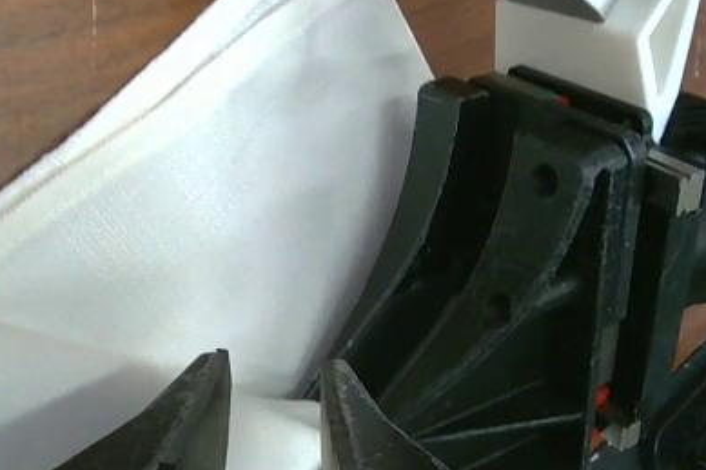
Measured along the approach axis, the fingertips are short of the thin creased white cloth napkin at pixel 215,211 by 5.8 cm.
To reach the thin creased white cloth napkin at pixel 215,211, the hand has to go left.
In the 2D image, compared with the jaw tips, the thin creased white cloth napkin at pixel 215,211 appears higher.
